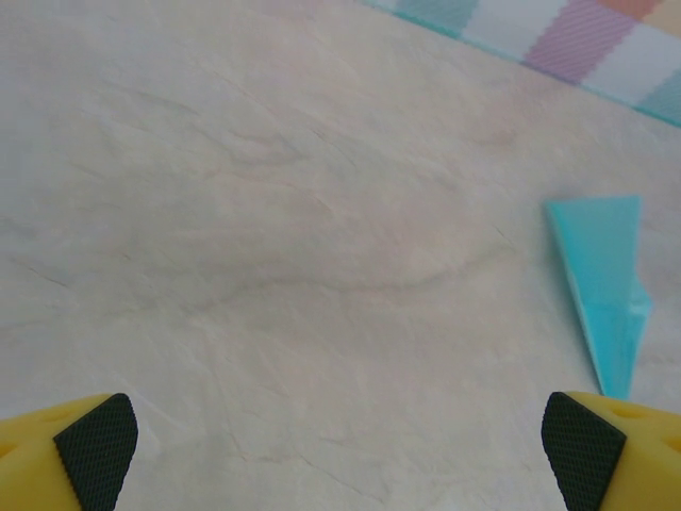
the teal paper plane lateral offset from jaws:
232 millimeters right
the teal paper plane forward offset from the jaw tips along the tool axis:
275 millimeters
